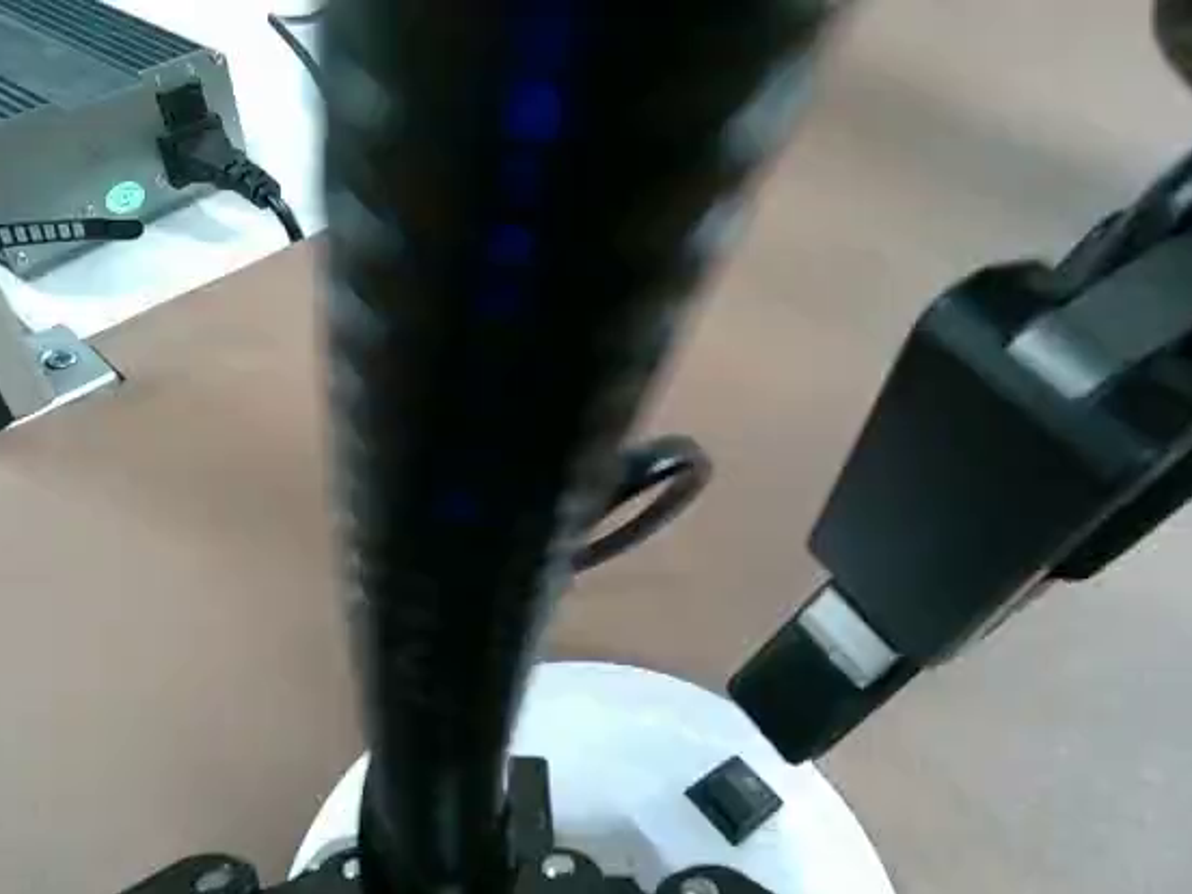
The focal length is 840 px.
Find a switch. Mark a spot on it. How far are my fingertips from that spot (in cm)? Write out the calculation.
Where the fingertips would meet: at (494, 802), depth ≈ 15.6 cm
Switch: at (733, 800), depth ≈ 19.9 cm
Ahead = object depth − fingertip depth = 19.9 − 15.6 = 4.3 cm
Right of the fingertips ≈ 5.4 cm
Down from the fingertips ≈ 1.4 cm
Total distance = √(ahead² + right² + down²) = √(4.3² + 5.4² + 1.4²) = 7.0 cm
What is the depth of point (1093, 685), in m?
0.242
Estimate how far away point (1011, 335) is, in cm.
8.9
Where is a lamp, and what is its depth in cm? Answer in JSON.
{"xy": [599, 746], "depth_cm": 20.8}
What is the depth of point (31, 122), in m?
0.324
